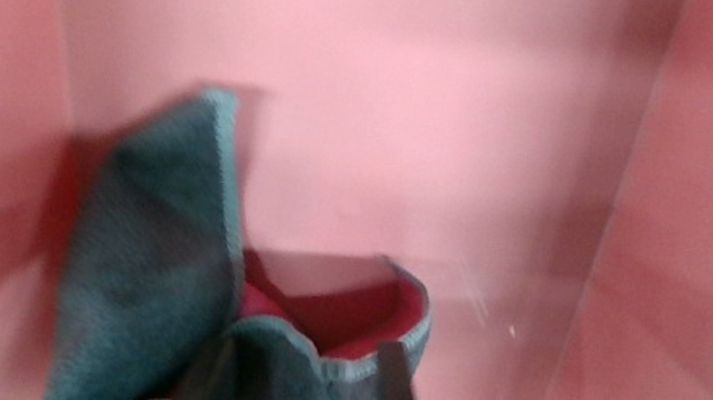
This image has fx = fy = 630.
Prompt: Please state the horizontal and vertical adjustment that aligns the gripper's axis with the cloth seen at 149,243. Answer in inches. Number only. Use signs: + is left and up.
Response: (+2.2, +0.9)

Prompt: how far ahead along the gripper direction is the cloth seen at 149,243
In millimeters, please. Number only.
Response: 54

